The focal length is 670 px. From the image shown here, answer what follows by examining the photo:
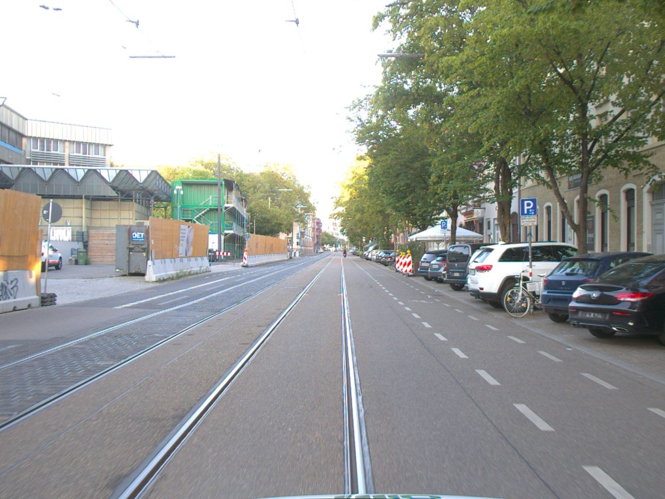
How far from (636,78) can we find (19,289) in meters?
15.9

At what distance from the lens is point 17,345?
36.3 ft

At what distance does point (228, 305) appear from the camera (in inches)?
731

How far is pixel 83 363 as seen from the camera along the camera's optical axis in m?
8.96

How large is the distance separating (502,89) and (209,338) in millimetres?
9887

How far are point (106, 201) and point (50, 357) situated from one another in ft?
223

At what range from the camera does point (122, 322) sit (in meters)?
14.2

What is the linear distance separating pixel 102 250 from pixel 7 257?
35.1m

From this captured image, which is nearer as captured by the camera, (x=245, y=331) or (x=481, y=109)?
(x=245, y=331)

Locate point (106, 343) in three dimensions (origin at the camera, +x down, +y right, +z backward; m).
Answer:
(1.46, -3.68, -11.05)

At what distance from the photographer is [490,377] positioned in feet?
26.8

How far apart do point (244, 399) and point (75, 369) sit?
2.83 m

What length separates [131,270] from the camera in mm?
36811

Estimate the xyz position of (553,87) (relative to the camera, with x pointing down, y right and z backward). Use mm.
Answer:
(-3895, 5577, -16718)

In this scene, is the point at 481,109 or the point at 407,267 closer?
the point at 481,109

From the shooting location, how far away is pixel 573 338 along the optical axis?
39.6 ft

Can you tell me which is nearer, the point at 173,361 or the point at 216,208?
the point at 173,361

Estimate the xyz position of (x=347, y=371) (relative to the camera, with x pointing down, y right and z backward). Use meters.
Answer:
(1.48, 0.19, -8.54)

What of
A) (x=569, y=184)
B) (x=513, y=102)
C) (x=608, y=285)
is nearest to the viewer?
(x=608, y=285)

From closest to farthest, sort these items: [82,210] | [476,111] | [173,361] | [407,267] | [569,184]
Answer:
[173,361] < [476,111] < [569,184] < [407,267] < [82,210]

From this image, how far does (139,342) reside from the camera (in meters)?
11.1

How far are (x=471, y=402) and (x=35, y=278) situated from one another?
51.9 ft

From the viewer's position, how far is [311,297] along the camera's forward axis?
71.3 feet
